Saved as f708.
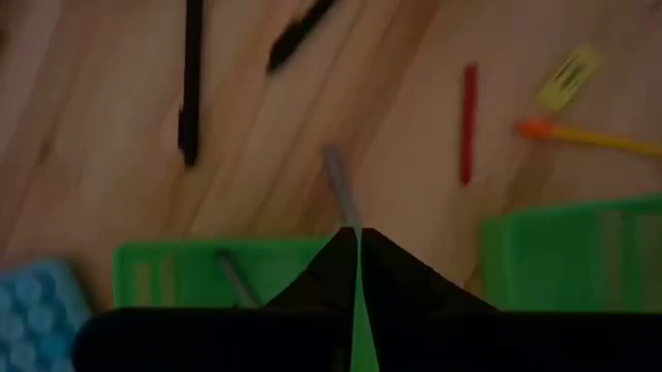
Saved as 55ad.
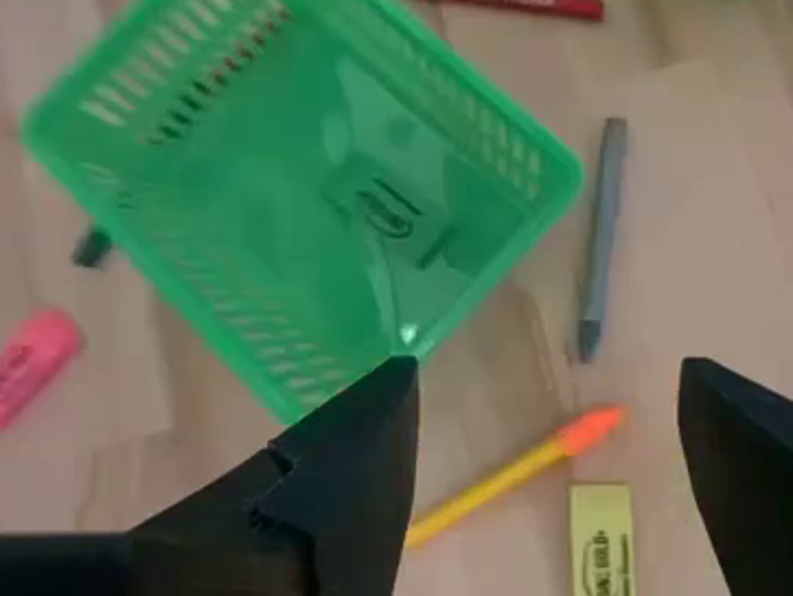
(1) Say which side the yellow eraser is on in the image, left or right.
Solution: Right.
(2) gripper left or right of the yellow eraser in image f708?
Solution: Left.
